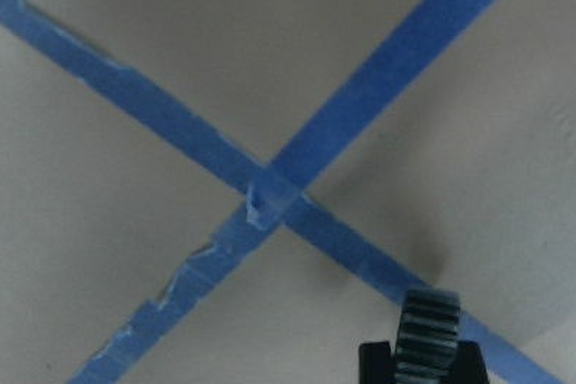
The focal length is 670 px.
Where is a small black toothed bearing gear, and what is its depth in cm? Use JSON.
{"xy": [427, 332], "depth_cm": 15.3}
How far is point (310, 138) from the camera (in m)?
0.15
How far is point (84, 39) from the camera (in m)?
0.14
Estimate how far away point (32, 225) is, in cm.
16.8
